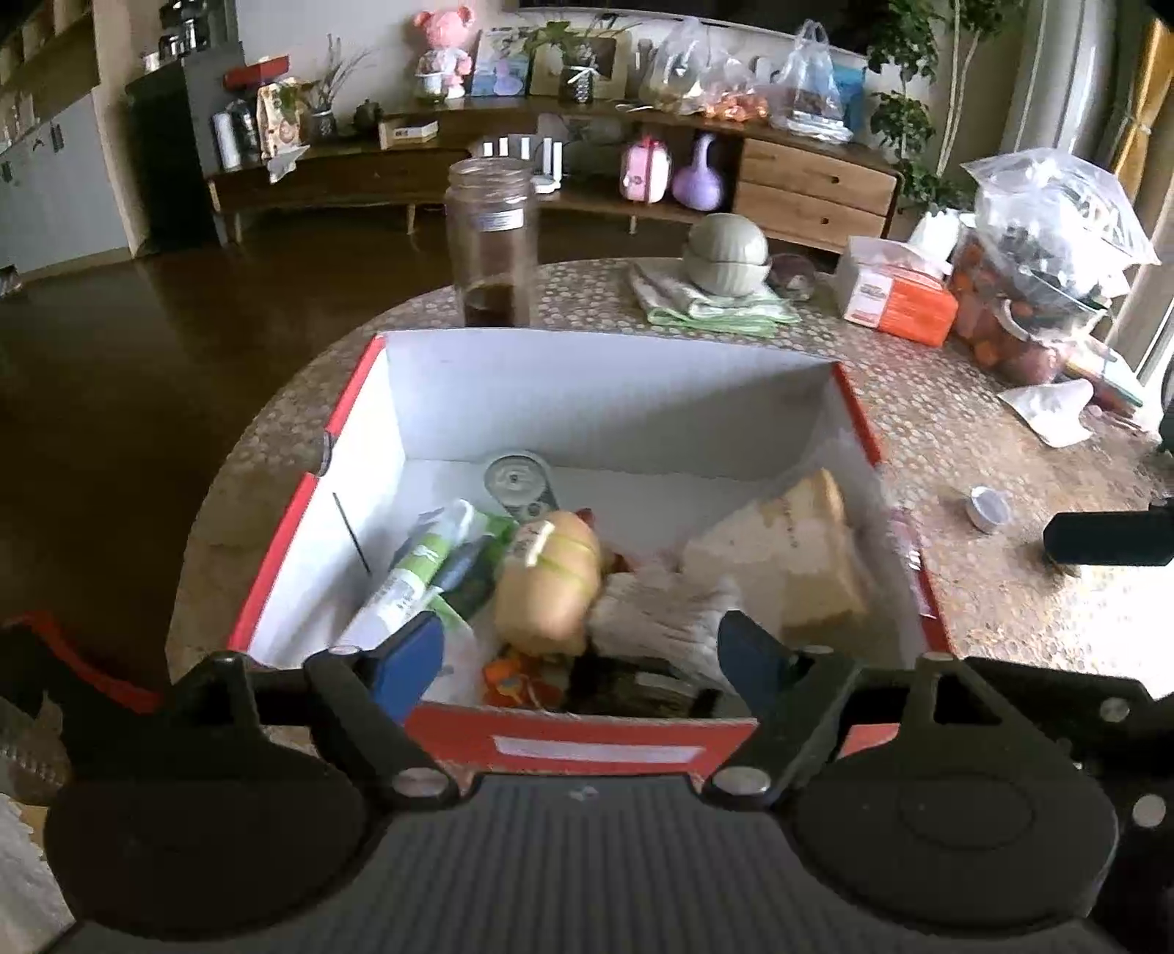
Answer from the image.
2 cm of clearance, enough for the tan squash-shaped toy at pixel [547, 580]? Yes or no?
No

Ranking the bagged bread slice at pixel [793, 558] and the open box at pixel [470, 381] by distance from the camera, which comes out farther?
The open box

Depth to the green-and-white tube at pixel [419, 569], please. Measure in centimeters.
About 24.7 cm

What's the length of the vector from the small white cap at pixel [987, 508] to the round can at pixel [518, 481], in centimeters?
About 37.5 cm

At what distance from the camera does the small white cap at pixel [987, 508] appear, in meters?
About 0.362 m

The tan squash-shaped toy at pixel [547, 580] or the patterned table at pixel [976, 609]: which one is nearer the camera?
The tan squash-shaped toy

